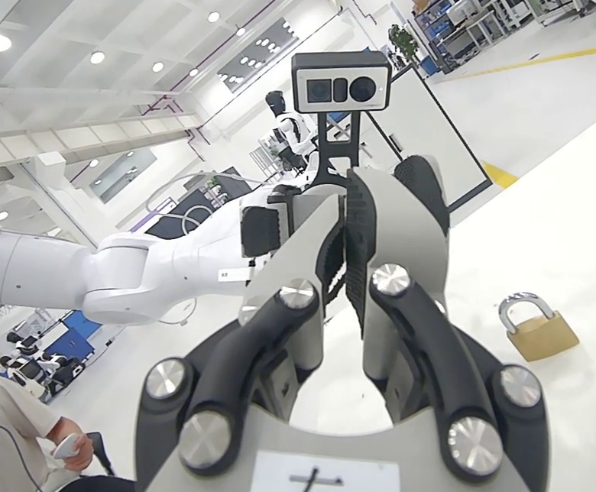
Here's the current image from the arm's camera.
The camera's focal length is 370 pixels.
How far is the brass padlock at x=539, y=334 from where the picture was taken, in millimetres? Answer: 282 millimetres
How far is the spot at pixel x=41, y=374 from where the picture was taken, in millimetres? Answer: 4358 millimetres
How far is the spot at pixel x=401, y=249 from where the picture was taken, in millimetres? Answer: 96 millimetres
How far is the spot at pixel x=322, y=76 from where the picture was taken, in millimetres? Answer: 225 millimetres
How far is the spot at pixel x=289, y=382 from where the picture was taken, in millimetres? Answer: 93 millimetres
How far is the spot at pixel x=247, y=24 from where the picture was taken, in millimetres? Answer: 5835 millimetres
